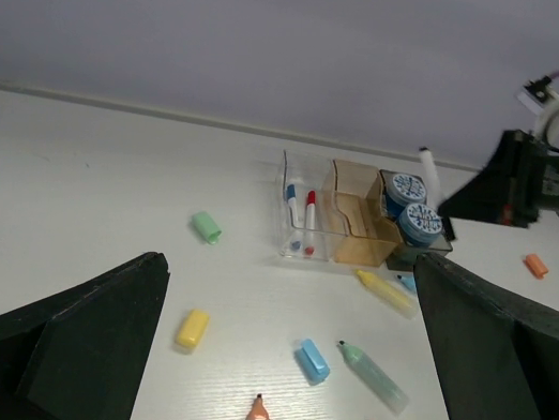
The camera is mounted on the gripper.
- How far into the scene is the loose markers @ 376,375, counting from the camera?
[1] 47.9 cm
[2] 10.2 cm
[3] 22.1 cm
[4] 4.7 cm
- 1
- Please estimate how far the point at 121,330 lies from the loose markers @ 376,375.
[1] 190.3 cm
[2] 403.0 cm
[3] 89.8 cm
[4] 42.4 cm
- 4
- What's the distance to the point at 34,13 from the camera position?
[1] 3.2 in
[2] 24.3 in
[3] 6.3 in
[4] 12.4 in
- 2
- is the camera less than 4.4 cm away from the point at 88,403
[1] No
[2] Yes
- 1
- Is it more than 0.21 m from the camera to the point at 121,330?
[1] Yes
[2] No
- 2
